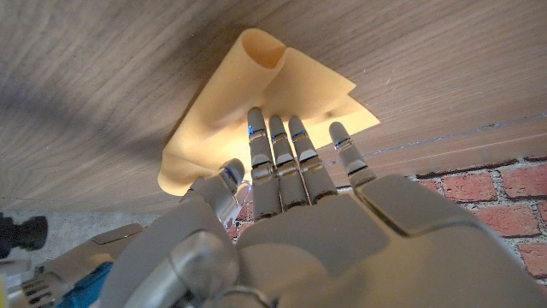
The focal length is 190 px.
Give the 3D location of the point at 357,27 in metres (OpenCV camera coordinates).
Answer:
(0.042, -0.057, 0.090)

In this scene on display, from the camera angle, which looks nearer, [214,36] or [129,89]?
[214,36]

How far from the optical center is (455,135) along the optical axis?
216mm

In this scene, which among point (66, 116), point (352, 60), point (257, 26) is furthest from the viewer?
point (66, 116)

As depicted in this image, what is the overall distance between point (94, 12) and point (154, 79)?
0.03 meters

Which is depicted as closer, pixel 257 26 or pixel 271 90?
pixel 257 26

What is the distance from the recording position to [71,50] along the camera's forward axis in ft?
0.29

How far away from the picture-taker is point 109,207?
1.272 ft

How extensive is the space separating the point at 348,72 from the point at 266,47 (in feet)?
0.17

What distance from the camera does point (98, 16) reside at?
77mm

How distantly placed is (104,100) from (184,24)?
0.256 ft

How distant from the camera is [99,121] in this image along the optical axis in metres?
0.14

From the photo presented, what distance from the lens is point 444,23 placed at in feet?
0.30

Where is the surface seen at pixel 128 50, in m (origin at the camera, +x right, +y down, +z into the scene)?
(-0.067, -0.048, 0.091)

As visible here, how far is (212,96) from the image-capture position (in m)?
0.12

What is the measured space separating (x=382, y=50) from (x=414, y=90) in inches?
2.13

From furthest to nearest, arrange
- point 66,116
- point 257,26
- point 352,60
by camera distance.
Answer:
point 66,116 > point 352,60 > point 257,26

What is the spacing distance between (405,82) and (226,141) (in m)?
0.14

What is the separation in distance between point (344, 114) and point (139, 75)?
0.14 metres

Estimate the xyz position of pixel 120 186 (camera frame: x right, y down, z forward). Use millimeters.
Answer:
(-216, 37, 276)

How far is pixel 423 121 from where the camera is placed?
0.588ft

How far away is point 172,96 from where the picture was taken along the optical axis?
12.0 centimetres

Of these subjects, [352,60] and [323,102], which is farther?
[323,102]
